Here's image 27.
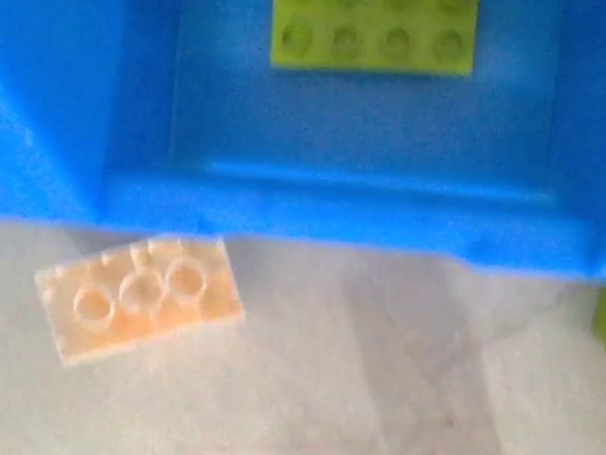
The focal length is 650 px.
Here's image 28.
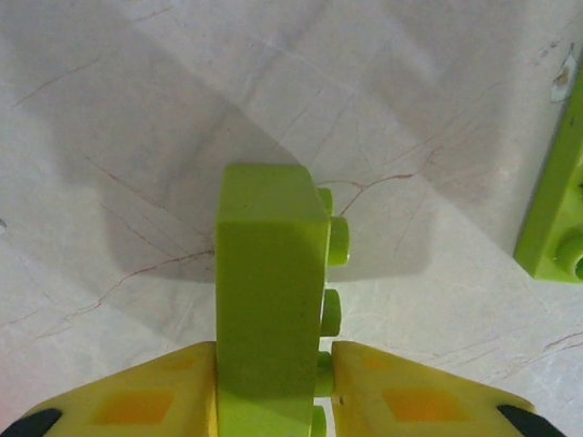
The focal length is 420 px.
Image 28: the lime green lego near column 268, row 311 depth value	0.08 m
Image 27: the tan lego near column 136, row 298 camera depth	0.21 m
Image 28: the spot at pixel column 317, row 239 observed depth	0.07 m
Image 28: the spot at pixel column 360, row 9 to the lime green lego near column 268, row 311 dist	0.06 m
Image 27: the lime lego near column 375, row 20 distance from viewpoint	0.21 m
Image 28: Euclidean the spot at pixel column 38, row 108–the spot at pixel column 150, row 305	0.06 m
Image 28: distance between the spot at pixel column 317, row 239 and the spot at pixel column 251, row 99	0.04 m
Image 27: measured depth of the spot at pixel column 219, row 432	0.23 m
